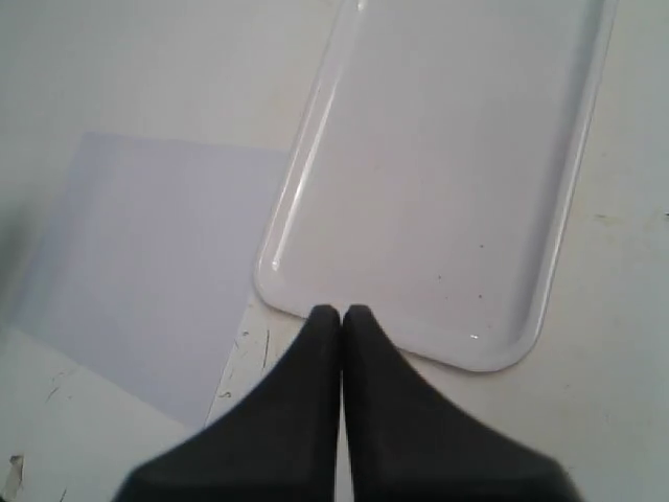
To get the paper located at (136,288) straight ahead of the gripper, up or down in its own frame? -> It's down in the gripper's frame.
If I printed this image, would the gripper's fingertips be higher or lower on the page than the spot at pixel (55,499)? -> In the image, the gripper's fingertips appear higher than the spot at pixel (55,499).
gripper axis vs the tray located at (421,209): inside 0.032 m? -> No
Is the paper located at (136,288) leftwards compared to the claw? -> Yes
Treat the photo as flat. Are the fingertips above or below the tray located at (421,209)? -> In the photo, the fingertips are below the tray located at (421,209).
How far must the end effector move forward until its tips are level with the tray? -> 0.204 m or so.
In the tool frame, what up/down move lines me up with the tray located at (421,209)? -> The gripper should go 0.027 m down.
